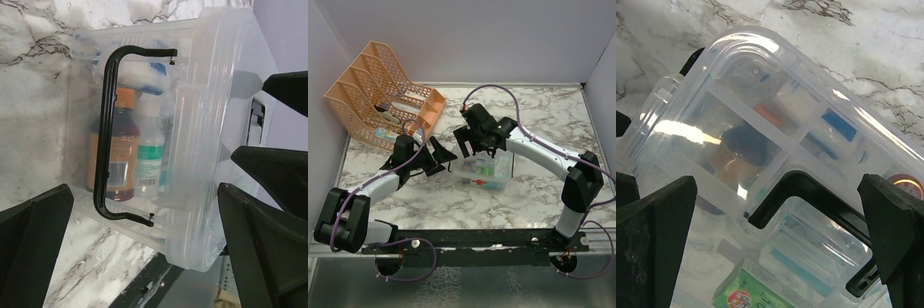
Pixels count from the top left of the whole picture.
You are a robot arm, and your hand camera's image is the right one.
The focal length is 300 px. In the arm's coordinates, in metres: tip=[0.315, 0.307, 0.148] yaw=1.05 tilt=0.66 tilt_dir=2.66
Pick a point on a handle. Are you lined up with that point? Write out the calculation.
Handle: pixel (805, 188)
Where the gripper would land, going straight down: (778, 178)
Offset right in the image ~ 0.013 m
Offset up in the image ~ -0.005 m
Image right, in the arm's axes = (cos(yaw), sin(yaw)) = (cos(1.05), sin(1.05)) = (0.498, 0.867)
Image up, in the arm's axes = (-sin(yaw), cos(yaw)) = (-0.867, 0.498)
Move = offset right * image right + offset up * image up = 0.013 * (0.498, 0.867) + (-0.005) * (-0.867, 0.498) = (0.011, 0.009) m
Goal = tip + move = (0.315, 0.307) + (0.011, 0.009) = (0.326, 0.316) m
Length of the move = sqrt(0.011**2 + 0.009**2) = 0.014 m
Lined up (within 0.02 m)? 0.014 < 0.02, so yes
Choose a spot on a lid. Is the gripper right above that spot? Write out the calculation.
Lid: pixel (737, 74)
Where the gripper would land, going straight down: (778, 178)
Offset right in the image ~ -0.019 m
Offset up in the image ~ 0.051 m
Image right, in the arm's axes = (cos(yaw), sin(yaw)) = (cos(1.05), sin(1.05)) = (0.498, 0.867)
Image up, in the arm's axes = (-sin(yaw), cos(yaw)) = (-0.867, 0.498)
Move = offset right * image right + offset up * image up = -0.019 * (0.498, 0.867) + 0.051 * (-0.867, 0.498) = (-0.054, 0.009) m
Goal = tip + move = (0.315, 0.307) + (-0.054, 0.009) = (0.261, 0.316) m
Length of the move = sqrt((-0.054)**2 + 0.009**2) = 0.055 m
Lined up (within 0.02 m)? 0.055 >= 0.02, so no
